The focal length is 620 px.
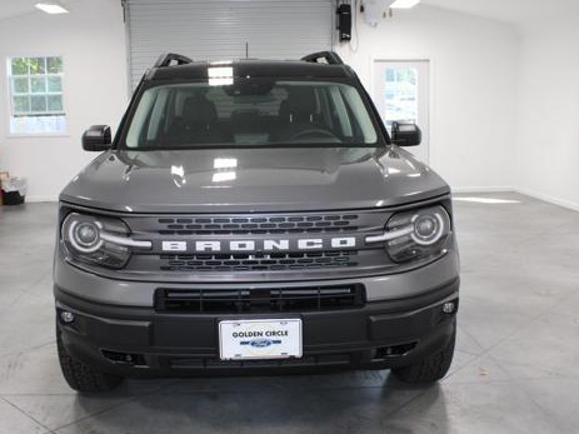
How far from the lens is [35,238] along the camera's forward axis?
6696mm

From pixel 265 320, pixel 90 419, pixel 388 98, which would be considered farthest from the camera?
pixel 388 98

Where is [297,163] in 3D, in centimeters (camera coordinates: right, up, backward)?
(3, 20, -236)

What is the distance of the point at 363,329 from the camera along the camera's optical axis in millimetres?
1958

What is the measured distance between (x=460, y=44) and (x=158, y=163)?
8.95m

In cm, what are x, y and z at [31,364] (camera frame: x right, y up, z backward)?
(-128, -73, -305)

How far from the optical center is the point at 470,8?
31.9 feet

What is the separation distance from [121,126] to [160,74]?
0.41 metres

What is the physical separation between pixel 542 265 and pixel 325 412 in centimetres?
329

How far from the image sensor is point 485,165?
10.5 metres

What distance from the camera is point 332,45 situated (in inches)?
402

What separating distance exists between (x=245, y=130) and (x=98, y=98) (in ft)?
25.7

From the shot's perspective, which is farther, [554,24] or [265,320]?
[554,24]

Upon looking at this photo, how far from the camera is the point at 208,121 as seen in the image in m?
2.93

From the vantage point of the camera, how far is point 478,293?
4.30m

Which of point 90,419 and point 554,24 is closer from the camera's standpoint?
point 90,419

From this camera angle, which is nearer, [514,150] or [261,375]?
[261,375]

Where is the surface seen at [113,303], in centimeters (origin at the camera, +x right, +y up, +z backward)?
(-56, -27, -194)

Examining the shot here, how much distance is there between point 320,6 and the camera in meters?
10.1

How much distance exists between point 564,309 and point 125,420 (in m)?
2.81

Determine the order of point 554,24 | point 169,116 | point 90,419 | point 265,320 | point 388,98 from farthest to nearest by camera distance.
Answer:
1. point 388,98
2. point 554,24
3. point 169,116
4. point 90,419
5. point 265,320

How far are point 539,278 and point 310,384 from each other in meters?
2.68

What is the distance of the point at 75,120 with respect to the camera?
10.0m
